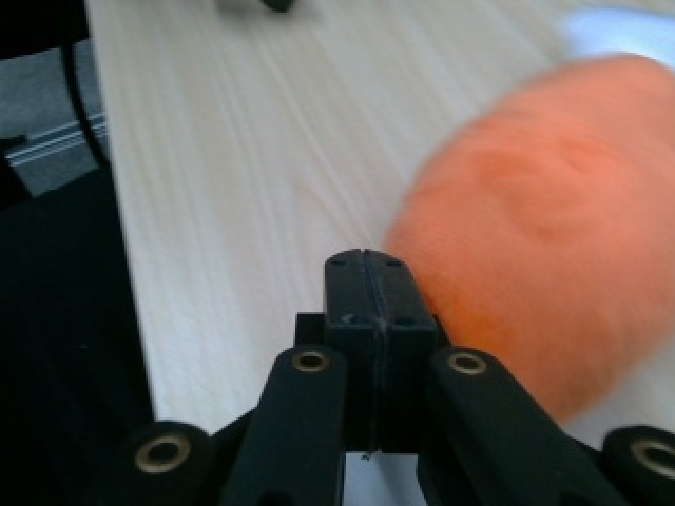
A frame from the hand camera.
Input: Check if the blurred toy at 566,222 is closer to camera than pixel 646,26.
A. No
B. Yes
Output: B
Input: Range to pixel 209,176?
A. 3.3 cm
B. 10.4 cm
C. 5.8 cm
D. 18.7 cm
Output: D
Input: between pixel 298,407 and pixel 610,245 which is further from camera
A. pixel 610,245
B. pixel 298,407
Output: A
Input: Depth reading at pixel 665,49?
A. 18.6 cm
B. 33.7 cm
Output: A
